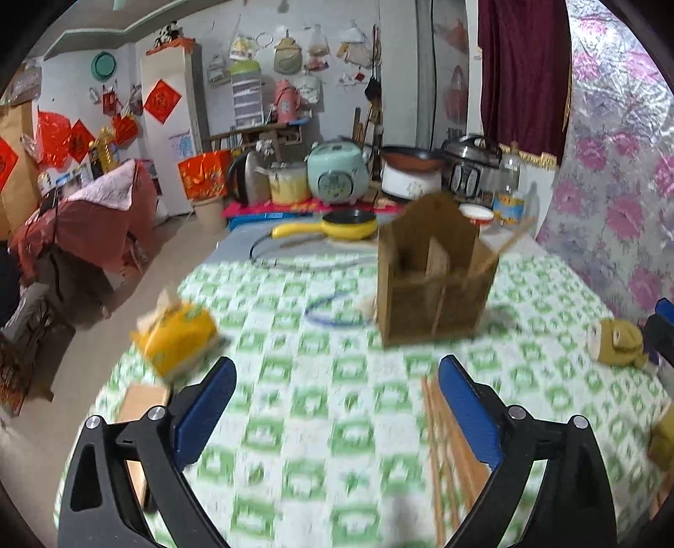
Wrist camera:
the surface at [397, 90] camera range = 1.645 meters
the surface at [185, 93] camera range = 1.411 meters
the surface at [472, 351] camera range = 0.322 meters
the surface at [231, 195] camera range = 0.902 meters
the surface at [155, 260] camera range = 1.583 meters
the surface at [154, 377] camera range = 0.291 meters
